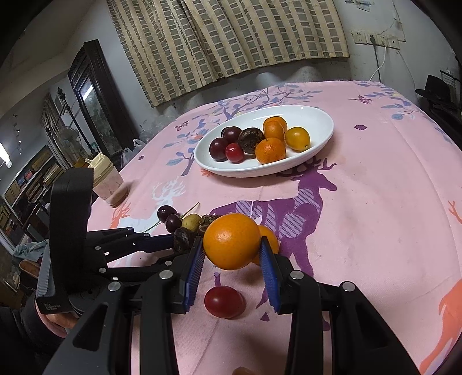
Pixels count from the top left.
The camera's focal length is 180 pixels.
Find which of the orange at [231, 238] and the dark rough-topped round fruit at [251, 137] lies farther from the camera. the dark rough-topped round fruit
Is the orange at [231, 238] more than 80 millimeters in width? no
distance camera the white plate 292 millimeters
